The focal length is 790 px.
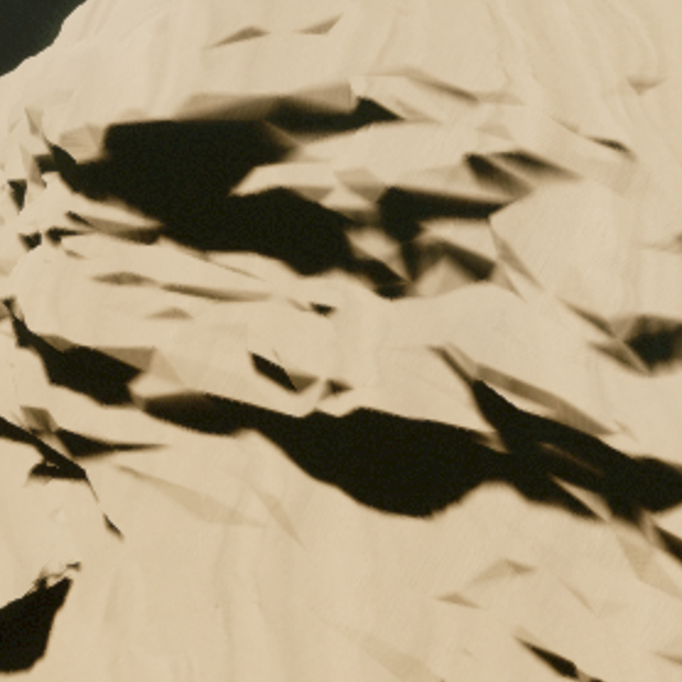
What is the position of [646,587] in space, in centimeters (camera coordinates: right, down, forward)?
(466, 361, 1361)

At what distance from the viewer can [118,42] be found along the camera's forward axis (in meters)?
15.5

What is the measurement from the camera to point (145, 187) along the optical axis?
15.0 meters

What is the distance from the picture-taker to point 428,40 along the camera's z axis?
41.3 ft

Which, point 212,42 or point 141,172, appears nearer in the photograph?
point 212,42

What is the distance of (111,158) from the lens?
14.9 meters

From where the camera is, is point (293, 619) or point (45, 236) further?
point (45, 236)

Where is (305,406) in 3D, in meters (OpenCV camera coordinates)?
(-0.68, 1.02, 14.39)

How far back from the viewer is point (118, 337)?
1524 cm

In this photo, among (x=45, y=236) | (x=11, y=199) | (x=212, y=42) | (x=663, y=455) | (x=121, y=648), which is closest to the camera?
(x=663, y=455)

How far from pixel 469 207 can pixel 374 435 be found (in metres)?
4.40

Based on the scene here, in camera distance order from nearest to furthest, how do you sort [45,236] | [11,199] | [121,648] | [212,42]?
[212,42] < [121,648] < [45,236] < [11,199]

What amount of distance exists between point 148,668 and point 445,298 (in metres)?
7.82

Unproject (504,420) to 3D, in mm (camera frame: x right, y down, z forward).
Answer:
(2566, 1130, 13378)

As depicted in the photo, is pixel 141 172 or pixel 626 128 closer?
pixel 626 128

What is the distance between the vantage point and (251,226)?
14.9m

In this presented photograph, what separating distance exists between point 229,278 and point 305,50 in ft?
14.9

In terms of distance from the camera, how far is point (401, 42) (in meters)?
12.7

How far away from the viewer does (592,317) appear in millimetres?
12728

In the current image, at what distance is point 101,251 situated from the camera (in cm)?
1568

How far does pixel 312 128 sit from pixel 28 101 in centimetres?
730

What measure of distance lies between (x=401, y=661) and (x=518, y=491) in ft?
11.3

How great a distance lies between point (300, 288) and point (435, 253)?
2.70 m
